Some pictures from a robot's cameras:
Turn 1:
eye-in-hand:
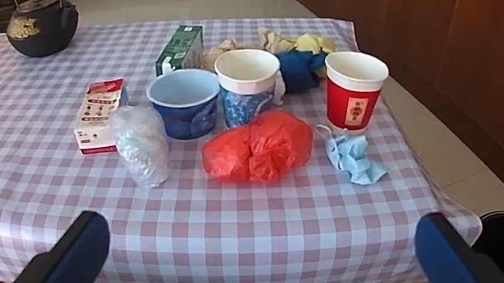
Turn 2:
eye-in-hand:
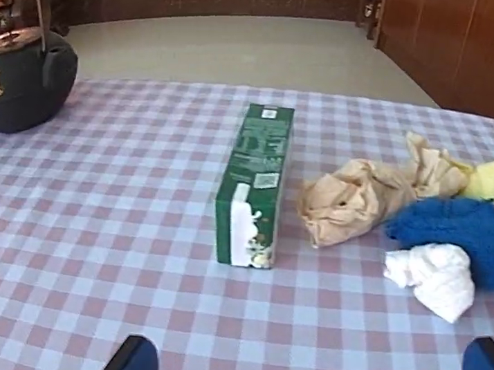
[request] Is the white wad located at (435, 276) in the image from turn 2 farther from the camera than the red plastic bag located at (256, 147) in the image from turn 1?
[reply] Nope
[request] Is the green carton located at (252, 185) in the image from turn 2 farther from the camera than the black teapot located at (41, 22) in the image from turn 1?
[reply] Nope
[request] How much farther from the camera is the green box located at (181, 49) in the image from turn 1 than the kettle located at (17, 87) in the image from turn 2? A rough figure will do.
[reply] 0.16 m
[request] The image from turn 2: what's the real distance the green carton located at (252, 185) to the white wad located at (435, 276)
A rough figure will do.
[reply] 0.12 m
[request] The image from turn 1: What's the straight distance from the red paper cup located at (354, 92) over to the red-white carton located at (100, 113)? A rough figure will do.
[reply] 0.29 m
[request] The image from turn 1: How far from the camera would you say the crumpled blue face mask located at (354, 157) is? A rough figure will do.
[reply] 0.34 m
